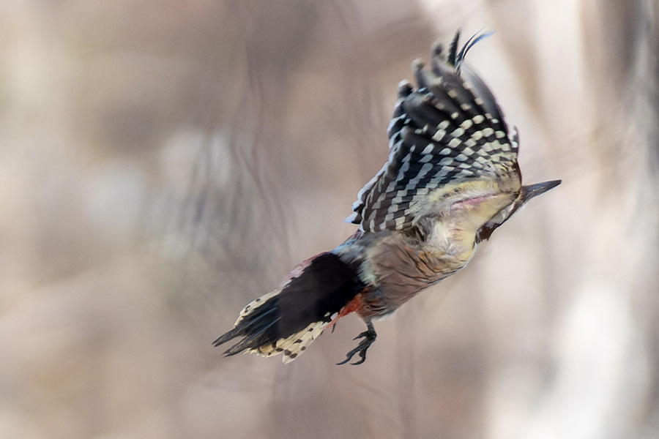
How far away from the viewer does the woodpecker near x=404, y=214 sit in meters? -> 0.393 m
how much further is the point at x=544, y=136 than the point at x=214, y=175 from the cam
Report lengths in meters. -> 0.088 m
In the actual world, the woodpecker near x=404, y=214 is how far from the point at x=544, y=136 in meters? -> 0.154 m
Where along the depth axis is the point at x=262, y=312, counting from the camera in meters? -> 0.389 m
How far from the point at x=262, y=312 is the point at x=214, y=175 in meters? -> 0.089 m
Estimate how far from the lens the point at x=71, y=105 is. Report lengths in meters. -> 0.375 m
